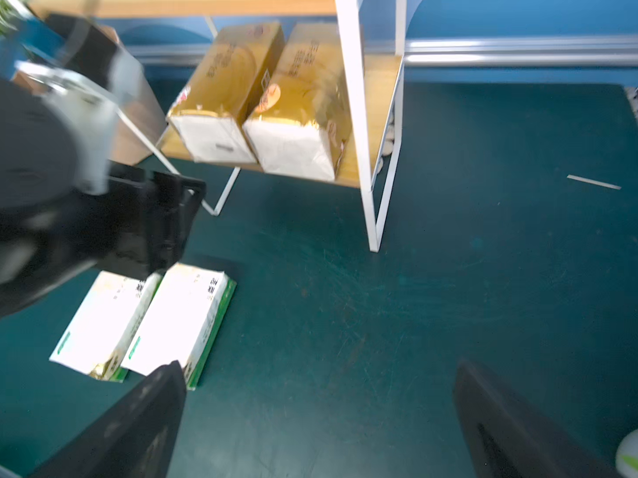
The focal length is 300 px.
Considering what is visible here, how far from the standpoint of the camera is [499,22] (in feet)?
1.58

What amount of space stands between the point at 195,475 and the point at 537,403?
0.40 metres

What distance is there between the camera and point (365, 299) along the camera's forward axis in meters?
0.42

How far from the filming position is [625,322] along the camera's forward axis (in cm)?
35.9

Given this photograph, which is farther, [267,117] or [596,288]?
[596,288]

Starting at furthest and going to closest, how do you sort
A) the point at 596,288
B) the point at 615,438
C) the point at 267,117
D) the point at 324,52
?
the point at 596,288, the point at 615,438, the point at 324,52, the point at 267,117

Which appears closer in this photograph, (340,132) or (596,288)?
(340,132)

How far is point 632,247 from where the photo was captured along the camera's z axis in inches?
15.36

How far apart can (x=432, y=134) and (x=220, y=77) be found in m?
0.38

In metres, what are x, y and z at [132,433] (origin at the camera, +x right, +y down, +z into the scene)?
(-0.046, 0.044, 0.075)

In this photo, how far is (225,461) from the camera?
36.7 cm

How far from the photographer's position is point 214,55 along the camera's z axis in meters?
0.32

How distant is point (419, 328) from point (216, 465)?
29.1 cm

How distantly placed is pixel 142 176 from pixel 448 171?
442 mm

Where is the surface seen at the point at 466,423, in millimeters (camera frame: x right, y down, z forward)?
(45, 53, 96)

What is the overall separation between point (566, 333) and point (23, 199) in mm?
493

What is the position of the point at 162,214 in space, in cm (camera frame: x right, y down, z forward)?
(-10.6, -1.7, 19.7)

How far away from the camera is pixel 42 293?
142 mm

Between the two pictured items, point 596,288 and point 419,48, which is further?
point 419,48

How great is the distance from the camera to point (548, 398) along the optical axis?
0.34 metres

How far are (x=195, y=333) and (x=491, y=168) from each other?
0.49m

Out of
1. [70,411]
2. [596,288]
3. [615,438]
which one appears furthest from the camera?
[70,411]

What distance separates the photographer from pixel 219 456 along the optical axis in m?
0.37
